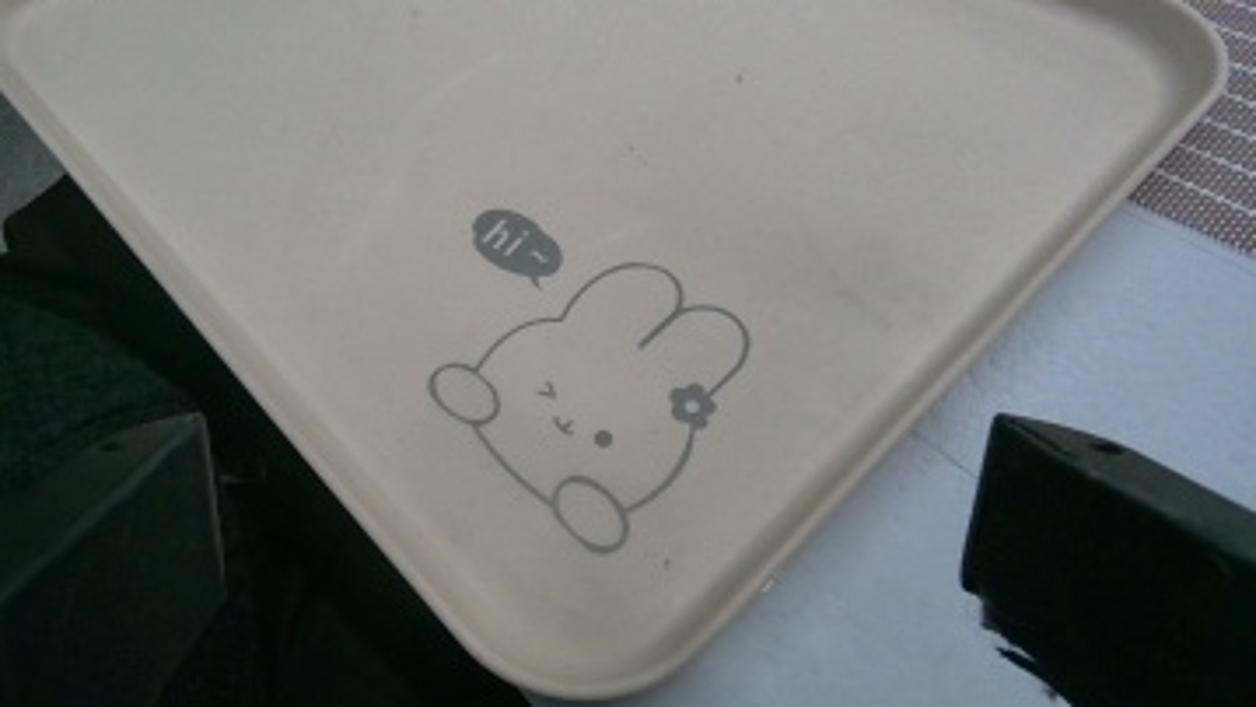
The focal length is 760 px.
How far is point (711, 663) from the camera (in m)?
0.16
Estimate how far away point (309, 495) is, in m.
0.21
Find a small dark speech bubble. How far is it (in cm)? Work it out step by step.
Pixel: (512, 239)
Edge pixels: (496, 264), (536, 224)
Size in the image = sqrt((536 - 496)^2 + (264 - 224)^2) = 57 px
Real size: about 1.7 cm
Depth = focal length * real size / size in the image = 760 * 1.7 / 57 = 22.7 cm
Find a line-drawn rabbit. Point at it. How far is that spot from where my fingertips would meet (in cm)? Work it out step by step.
Where the fingertips would meet: at (580, 439), depth: about 11.2 cm
Line-drawn rabbit: at (593, 404), depth: about 19.6 cm
Forward = object depth - fingertip depth = 19.6 - 11.2 = 8.4 cm
Right of the fingertips: about 1.0 cm
Down from the fingertips: about -0.4 cm
Straight-line distance = sqrt(forward^2 + right^2 + down^2) = sqrt(8.4^2 + 1.0^2 + (-0.4)^2) = 8.5 cm
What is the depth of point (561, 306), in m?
0.21
